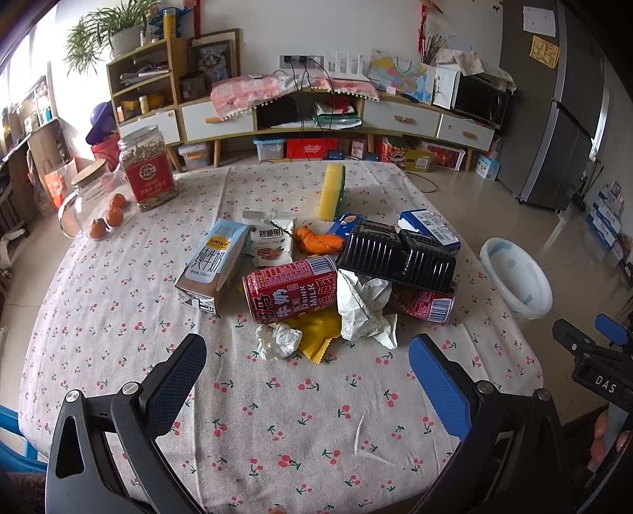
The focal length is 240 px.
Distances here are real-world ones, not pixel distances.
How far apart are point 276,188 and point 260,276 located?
0.264 m

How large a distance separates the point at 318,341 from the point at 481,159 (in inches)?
72.58

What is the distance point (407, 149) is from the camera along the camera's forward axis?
1146 millimetres

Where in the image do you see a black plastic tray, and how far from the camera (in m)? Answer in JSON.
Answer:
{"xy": [399, 255], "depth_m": 0.193}

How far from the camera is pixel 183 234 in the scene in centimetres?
32.9

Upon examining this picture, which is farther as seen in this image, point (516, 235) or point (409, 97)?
point (409, 97)

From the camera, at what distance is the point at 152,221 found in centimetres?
35.3

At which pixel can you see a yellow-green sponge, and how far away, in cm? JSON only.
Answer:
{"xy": [332, 191], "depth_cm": 32.1}

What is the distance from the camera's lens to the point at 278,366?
0.211 m

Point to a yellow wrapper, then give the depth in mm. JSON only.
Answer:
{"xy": [316, 336], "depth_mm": 225}

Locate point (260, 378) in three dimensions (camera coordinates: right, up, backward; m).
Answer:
(-0.044, -0.102, -0.202)

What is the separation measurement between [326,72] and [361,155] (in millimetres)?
527

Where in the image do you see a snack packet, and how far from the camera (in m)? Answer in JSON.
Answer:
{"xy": [270, 241], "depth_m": 0.312}

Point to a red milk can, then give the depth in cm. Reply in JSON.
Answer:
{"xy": [292, 289], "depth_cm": 20.4}

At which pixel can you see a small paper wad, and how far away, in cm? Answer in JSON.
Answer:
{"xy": [276, 339], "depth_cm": 21.3}

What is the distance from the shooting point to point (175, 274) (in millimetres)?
277

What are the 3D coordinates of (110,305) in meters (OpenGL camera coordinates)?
(-0.264, -0.051, -0.239)

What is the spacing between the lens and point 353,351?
0.733ft

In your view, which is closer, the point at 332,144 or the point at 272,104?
the point at 272,104

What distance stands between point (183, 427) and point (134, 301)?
171 mm

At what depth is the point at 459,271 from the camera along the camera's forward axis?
0.299 m

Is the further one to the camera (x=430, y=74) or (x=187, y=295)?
(x=430, y=74)

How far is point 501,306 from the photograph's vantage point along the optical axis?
260mm
